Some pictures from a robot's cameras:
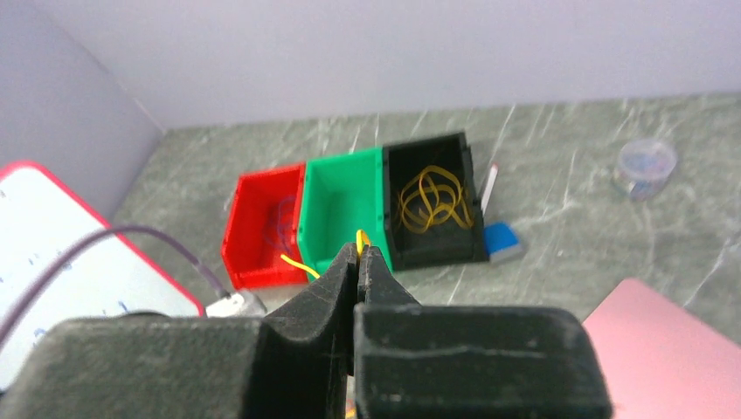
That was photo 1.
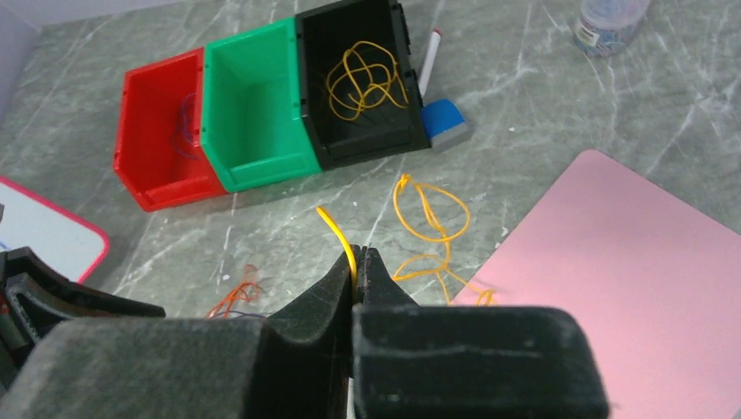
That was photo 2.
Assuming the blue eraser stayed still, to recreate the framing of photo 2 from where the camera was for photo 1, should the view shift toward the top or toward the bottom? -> toward the bottom
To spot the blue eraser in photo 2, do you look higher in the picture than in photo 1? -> yes
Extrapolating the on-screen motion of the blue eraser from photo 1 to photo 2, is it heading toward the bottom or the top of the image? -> the top
